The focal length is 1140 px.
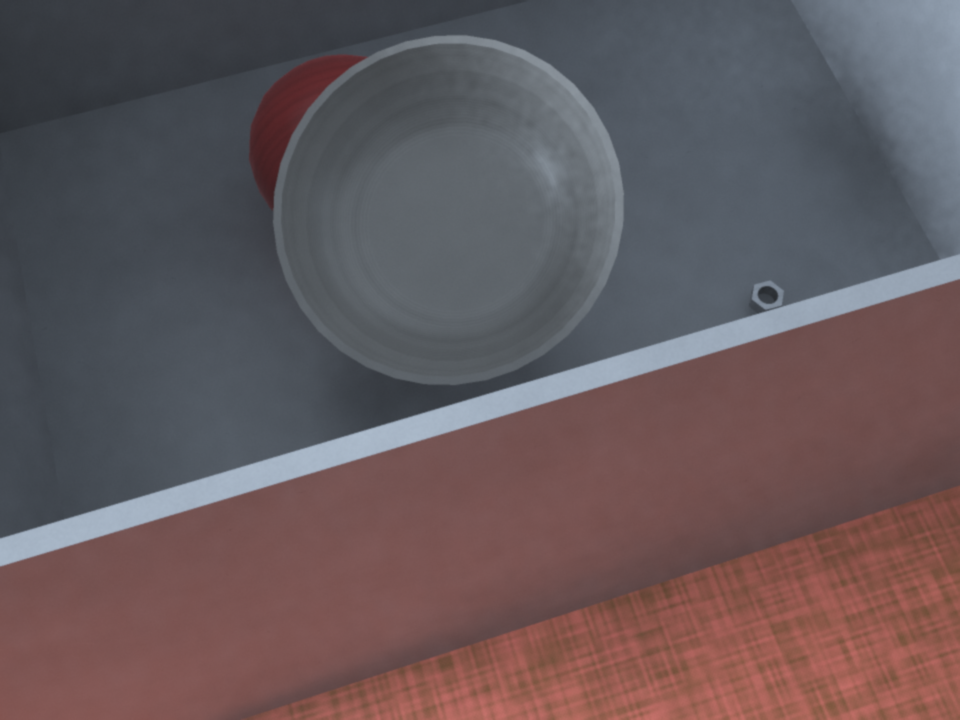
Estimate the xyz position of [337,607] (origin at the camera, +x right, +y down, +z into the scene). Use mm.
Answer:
(-41, 72, 329)

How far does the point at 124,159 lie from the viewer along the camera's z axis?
0.529 metres

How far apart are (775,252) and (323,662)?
0.267 metres

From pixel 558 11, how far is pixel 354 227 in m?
0.193

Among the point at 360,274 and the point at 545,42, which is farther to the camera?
the point at 545,42

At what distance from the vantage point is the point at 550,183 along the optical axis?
1.438ft

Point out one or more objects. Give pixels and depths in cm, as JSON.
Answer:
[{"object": "bowl", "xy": [448, 210], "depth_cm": 44.5}]

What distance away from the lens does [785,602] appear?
0.443 metres

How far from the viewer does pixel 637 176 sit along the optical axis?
0.525 metres

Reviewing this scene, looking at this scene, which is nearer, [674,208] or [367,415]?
[367,415]

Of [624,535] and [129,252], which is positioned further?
[129,252]

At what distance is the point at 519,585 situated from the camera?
0.376 meters

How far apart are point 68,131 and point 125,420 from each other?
15.4 cm

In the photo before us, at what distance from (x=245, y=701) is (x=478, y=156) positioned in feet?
0.722

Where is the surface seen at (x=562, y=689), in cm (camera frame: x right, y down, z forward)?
(3.1, 12.4, 42.9)

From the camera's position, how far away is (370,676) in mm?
429

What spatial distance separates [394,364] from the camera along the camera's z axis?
0.418 metres

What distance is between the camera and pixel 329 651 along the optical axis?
1.225 feet
